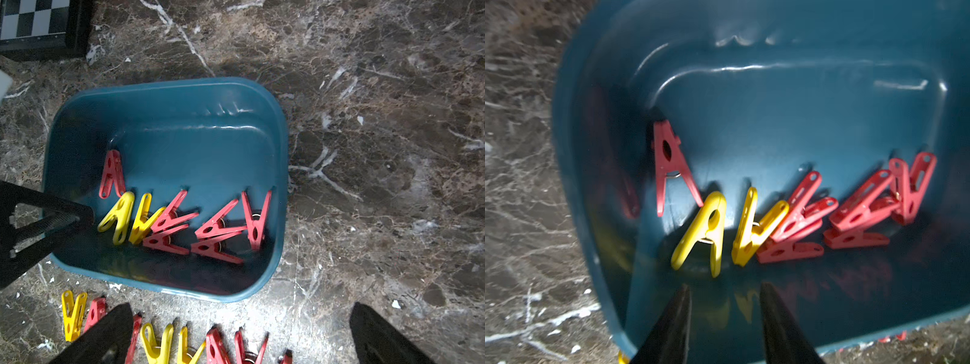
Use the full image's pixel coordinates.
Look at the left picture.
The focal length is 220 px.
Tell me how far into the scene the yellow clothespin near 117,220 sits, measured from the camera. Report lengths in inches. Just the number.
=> 10.0
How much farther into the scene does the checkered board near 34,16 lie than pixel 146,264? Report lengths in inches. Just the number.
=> 3.3
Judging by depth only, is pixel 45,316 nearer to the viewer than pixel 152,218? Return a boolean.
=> false
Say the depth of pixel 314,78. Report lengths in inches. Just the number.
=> 9.0
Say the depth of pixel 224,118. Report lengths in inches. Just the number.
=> 9.4
